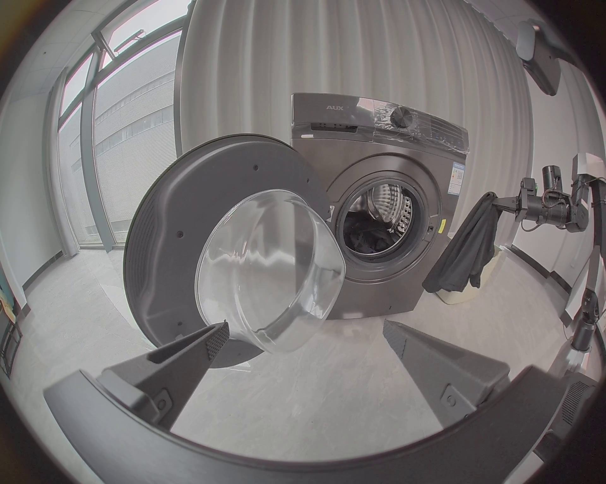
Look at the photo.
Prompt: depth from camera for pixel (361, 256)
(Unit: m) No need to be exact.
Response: ~0.61 m

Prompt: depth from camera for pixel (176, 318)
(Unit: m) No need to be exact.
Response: ~0.16 m

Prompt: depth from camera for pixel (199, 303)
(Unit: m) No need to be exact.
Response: ~0.19 m

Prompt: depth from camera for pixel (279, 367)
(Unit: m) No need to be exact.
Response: ~0.51 m

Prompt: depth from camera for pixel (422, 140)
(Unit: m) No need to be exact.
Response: ~0.35 m

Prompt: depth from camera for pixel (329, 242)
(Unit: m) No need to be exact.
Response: ~0.33 m

